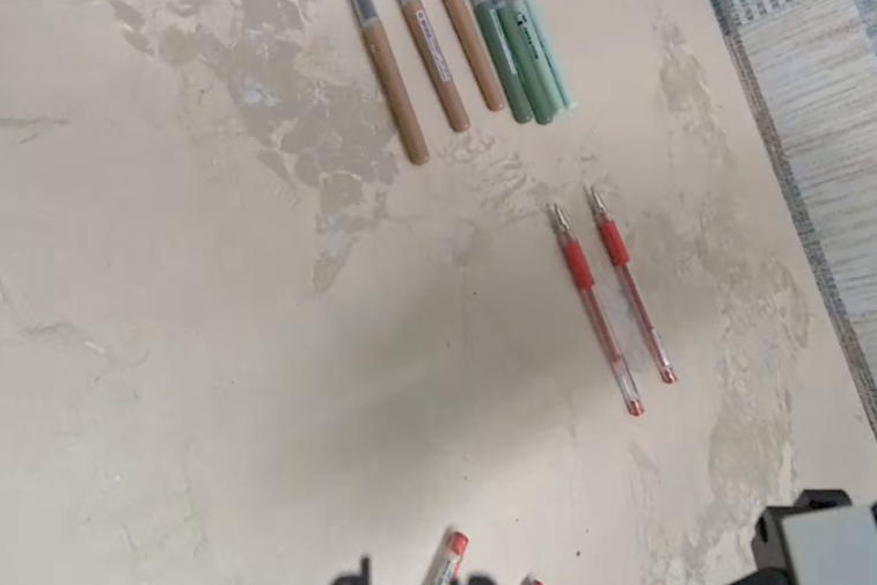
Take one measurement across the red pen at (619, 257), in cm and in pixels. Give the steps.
True span ≈ 13.8 cm
Opposite edges: (593, 188), (667, 382)
Span in the image = √((667 − 593)² + (382 − 188)²) = 208 px
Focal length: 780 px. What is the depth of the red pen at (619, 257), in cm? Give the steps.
Distance = focal length × true span ÷ span in the image = 780 × 13.8 ÷ 208 = 51.8 cm
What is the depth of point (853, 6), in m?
0.73
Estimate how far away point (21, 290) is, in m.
0.30
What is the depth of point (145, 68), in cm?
36.1
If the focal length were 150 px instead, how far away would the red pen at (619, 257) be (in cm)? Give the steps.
Distance = focal length × true span ÷ span in the image = 150 × 13.8 ÷ 208 = 10.0 cm
